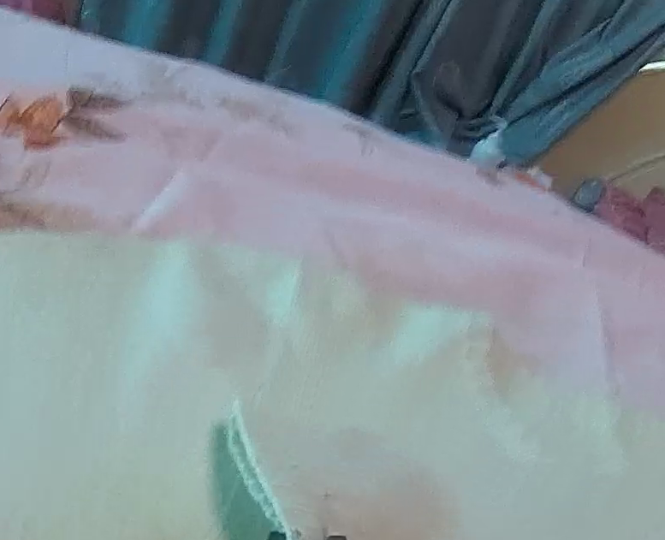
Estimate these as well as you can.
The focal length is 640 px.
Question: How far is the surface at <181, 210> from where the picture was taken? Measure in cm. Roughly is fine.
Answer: About 25 cm.

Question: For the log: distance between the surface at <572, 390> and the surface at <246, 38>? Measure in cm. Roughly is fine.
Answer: About 132 cm.

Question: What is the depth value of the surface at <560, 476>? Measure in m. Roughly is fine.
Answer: About 0.21 m.

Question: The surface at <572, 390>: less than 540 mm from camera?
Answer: Yes.

